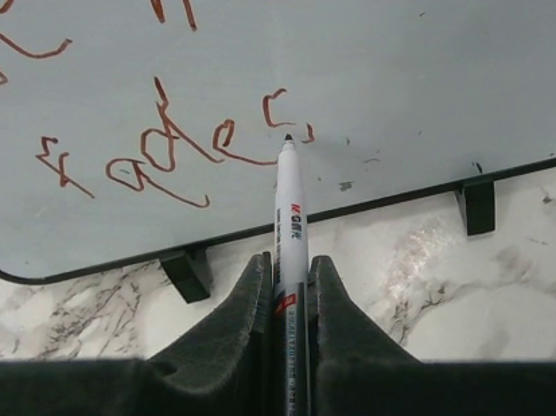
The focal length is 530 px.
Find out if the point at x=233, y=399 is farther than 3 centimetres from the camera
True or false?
true

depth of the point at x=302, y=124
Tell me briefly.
Somewhere near 19.9 centimetres.

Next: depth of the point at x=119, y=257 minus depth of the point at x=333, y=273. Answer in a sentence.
My estimate is 13.8 centimetres.

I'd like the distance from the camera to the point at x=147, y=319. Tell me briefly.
Looks like 28.3 centimetres.

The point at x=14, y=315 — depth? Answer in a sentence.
I'd estimate 30.7 centimetres.

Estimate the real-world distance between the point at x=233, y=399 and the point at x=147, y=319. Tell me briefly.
About 22.8 centimetres, straight-line.

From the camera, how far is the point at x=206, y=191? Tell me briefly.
Approximately 22.9 centimetres.

